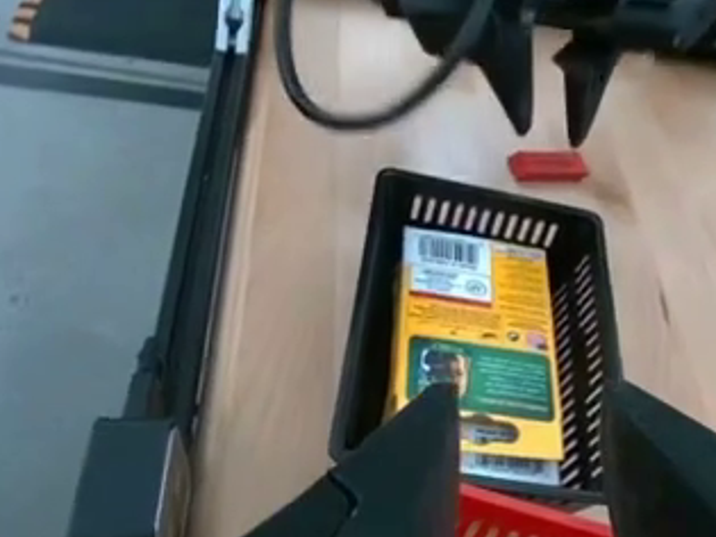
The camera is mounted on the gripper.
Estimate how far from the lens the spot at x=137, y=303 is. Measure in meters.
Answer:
1.366 m
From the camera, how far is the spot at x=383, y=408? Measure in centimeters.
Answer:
30.0 cm
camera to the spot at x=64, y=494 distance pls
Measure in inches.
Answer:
44.7 in
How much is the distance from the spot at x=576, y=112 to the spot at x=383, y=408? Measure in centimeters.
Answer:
20.9 cm
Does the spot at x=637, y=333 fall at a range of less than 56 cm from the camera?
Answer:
yes
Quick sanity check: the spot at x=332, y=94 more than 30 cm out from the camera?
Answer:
yes
